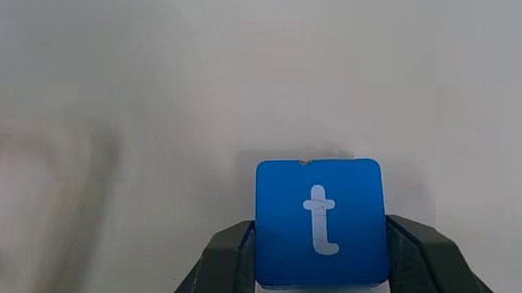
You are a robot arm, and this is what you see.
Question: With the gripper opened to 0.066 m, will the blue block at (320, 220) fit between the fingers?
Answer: Yes.

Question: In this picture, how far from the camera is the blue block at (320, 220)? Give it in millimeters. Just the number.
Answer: 98

